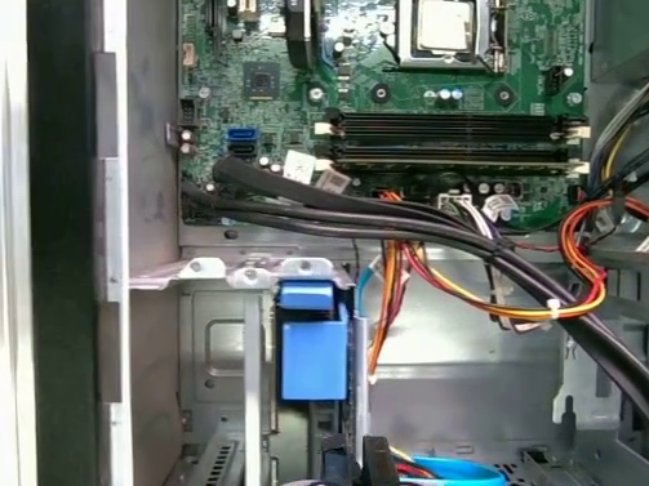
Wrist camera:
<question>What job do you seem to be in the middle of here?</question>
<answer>Working inside an open desktop computer</answer>
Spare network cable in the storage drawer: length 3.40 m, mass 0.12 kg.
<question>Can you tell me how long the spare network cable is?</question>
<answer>3.40 m</answer>
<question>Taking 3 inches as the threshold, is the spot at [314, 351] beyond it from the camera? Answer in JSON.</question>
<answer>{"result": true}</answer>
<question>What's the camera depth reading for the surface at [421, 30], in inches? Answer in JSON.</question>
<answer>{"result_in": 11.8}</answer>
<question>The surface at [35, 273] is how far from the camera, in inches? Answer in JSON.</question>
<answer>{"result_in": 5.9}</answer>
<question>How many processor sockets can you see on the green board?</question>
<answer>There is one processor socket.</answer>
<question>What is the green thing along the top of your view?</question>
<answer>A computer motherboard</answer>
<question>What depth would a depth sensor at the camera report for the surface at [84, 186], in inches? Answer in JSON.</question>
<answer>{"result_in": 5.9}</answer>
